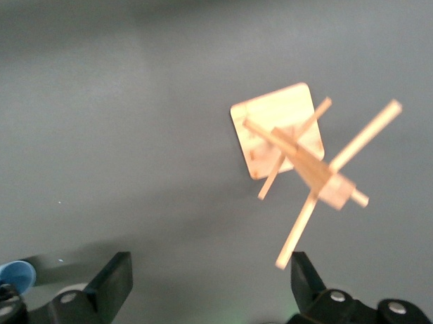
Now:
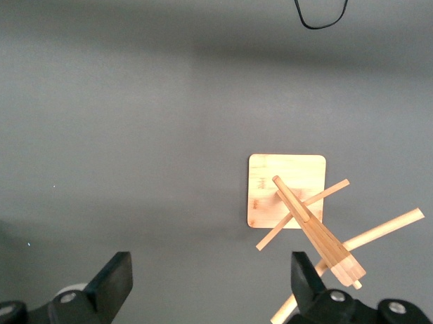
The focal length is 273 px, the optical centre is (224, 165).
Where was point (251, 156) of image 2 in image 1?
[231, 109]
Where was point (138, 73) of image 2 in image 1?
[90, 65]
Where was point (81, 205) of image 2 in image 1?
[90, 211]
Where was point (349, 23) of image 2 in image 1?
out of view
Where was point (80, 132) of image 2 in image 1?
[61, 144]
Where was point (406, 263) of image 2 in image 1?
[423, 163]
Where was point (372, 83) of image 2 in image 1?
out of view
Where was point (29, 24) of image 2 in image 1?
out of view
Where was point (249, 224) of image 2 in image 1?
[253, 177]
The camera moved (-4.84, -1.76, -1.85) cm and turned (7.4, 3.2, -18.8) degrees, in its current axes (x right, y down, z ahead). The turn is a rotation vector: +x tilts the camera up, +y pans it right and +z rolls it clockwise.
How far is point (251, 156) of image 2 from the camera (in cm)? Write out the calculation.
In image 1: (231, 109)
Lens distortion: small
With the camera's turn undone = (231, 109) rotated by (-7.4, -3.2, 18.8) degrees = (228, 147)
Parallax in x = 228 − 251 = -23 px
Pixels from centre = 228 − 224 = 4 px
Depth = (focal length × move right − pixels from centre × move ahead) / parallax = (273 × (-4.84) − 4 × (-1.85)) / (-23) = (-1321.32 − (-7.4)) / (-23) = -1313.92 / (-23) = 57.1 cm
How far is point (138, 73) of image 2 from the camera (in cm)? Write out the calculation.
In image 1: (90, 65)
Lens distortion: small
With the camera's turn undone = (90, 65) rotated by (-7.4, -3.2, 18.8) degrees = (111, 62)
Parallax in x = 111 − 138 = -27 px
Pixels from centre = 111 − 224 = -113 px
Depth = (focal length × move right − pixels from centre × move ahead) / parallax = (273 × (-4.84) − (-113) × (-1.85)) / (-27) = (-1321.32 − 209.05) / (-27) = -1530.37 / (-27) = 56.7 cm
